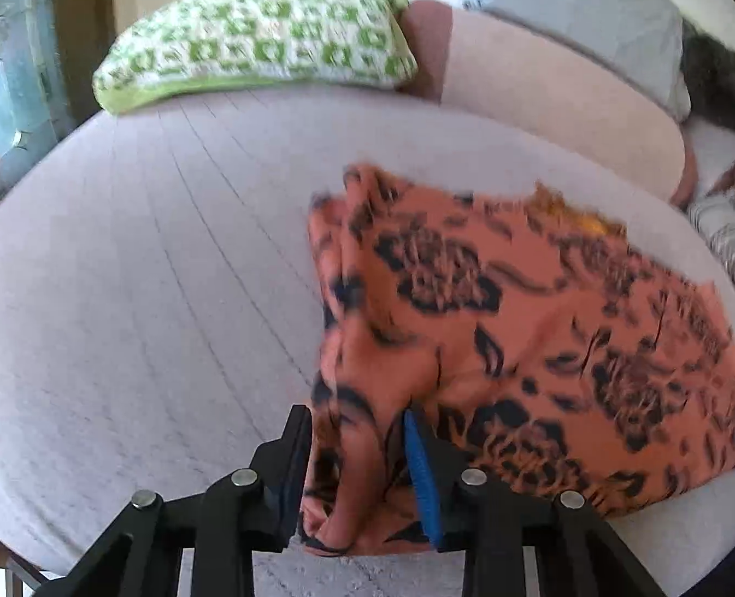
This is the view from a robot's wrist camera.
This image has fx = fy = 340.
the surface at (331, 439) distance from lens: 11.3 centimetres
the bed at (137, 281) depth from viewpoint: 18.1 centimetres
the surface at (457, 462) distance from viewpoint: 8.3 centimetres
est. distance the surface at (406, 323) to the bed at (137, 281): 17.1 centimetres
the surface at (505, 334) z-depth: 17.0 centimetres
